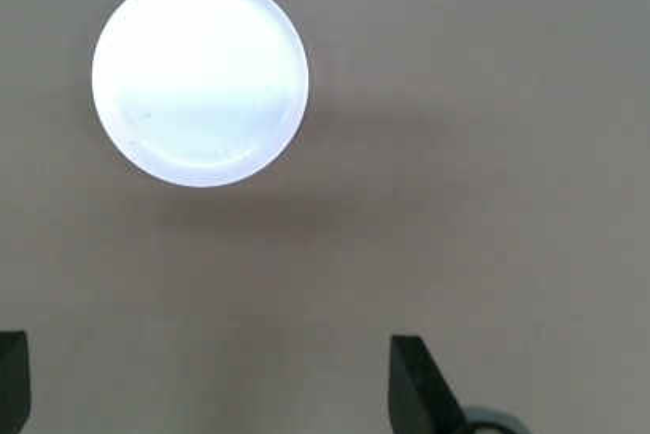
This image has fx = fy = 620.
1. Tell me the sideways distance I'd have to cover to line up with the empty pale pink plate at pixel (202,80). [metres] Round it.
0.03m to the left, approximately.
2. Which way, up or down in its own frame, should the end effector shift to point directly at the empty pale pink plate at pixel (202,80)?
You'd move up.
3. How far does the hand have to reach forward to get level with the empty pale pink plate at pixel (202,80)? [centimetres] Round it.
Around 39cm to go.
